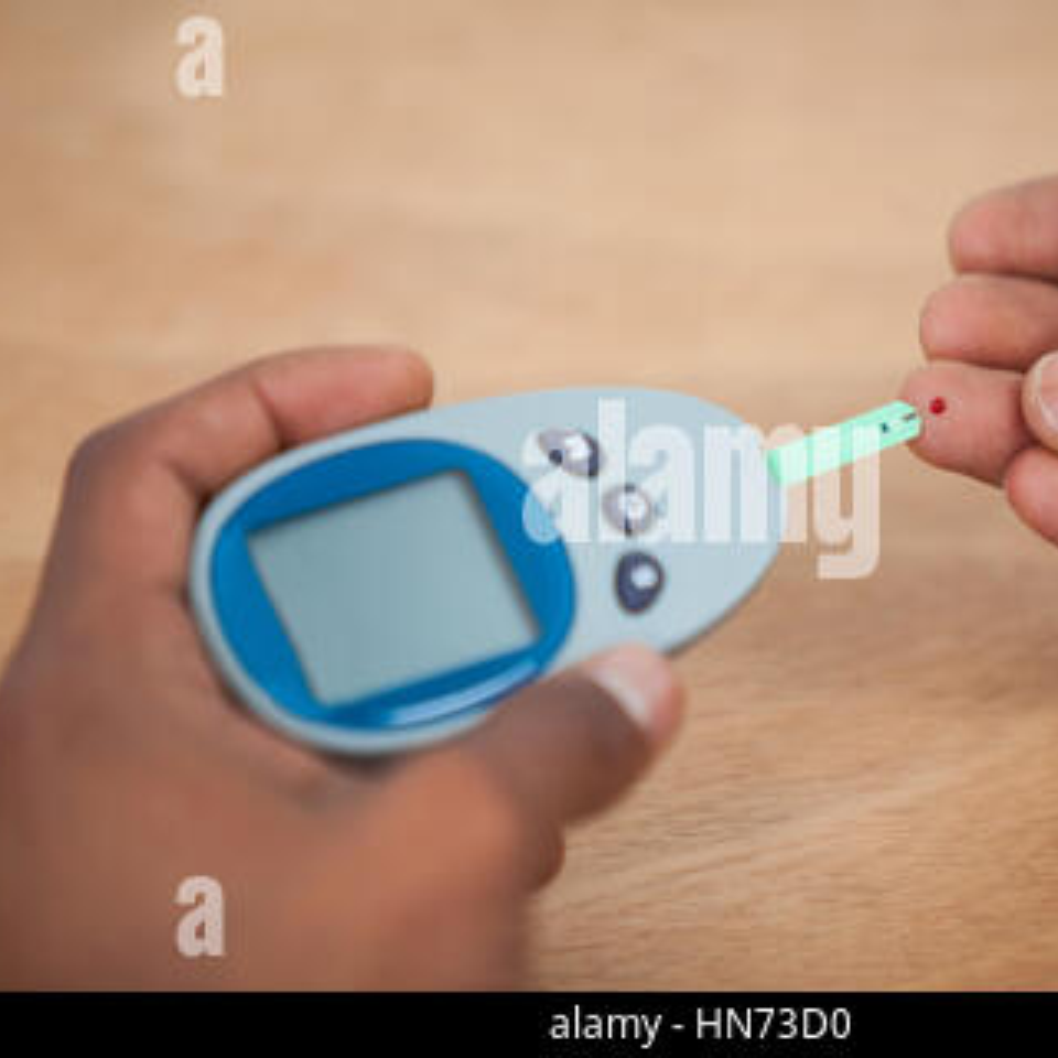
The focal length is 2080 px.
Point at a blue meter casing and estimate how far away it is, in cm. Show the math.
Location: (474, 553)
Edges: (203, 633), (772, 481)
Size in the image = √((772 - 203)² + (633 - 481)²) = 589 px
Physical size ≈ 9.2 cm
Distance = focal length · physical size / size in the image = 2080 · 9.2 / 589 = 32.5 cm
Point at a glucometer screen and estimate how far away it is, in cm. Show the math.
Location: (391, 586)
Edges: (269, 596), (517, 583)
Size in the image = √((517 - 269)² + (596 - 583)²) = 248 px
Physical size ≈ 3.8 cm
Distance = focal length · physical size / size in the image = 2080 · 3.8 / 248 = 31.9 cm
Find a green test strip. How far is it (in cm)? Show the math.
Location: (844, 441)
Edges: (772, 471), (917, 414)
Size in the image = √((917 - 772)² + (471 - 414)²) = 156 px
Physical size ≈ 2.7 cm
Distance = focal length · physical size / size in the image = 2080 · 2.7 / 156 = 36.0 cm
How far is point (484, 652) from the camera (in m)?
0.318
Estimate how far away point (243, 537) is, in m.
0.320
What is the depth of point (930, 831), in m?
0.346
